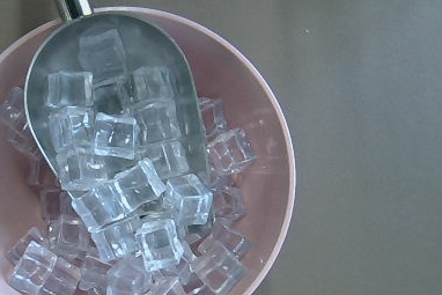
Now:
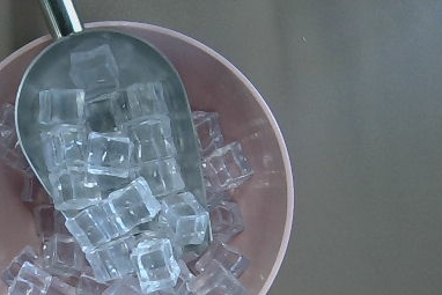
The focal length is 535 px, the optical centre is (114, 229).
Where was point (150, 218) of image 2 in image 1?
[155, 197]
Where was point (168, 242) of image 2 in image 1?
[172, 222]
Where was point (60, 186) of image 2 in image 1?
[67, 167]
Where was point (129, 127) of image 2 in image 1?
[135, 110]
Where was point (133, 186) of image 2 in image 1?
[139, 167]
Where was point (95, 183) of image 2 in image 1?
[101, 164]
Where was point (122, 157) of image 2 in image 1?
[128, 139]
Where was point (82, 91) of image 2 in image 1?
[90, 74]
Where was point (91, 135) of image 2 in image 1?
[99, 117]
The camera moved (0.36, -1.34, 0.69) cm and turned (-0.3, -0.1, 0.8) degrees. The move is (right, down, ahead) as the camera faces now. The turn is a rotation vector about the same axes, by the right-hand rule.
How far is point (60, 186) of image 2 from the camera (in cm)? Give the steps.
Same point in image 1: (67, 167)
Lens distortion: small
Corrected for the turn = (67, 167) rotated by (0.3, 0.1, -0.8) degrees = (67, 165)
Disparity in y = 165 − 186 = -21 px
Pixels from centre = 165 − 229 = -64 px
Depth = (focal length × move down − pixels from centre × move ahead) ÷ disparity = (535 × (-1.34) − (-64) × 0.69) ÷ (-21) = (-716.9 − (-44.16)) ÷ (-21) = -672.74 ÷ (-21) = 32.0 cm
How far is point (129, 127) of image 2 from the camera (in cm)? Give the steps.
Same point in image 1: (135, 110)
Lens distortion: small
Corrected for the turn = (135, 110) rotated by (0.3, 0.1, -0.8) degrees = (134, 107)
Disparity in y = 107 − 127 = -20 px
Pixels from centre = 107 − 229 = -122 px
Depth = (focal length × move down − pixels from centre × move ahead) ÷ disparity = (535 × (-1.34) − (-122) × 0.69) ÷ (-20) = (-716.9 − (-84.18)) ÷ (-20) = -632.72 ÷ (-20) = 31.6 cm
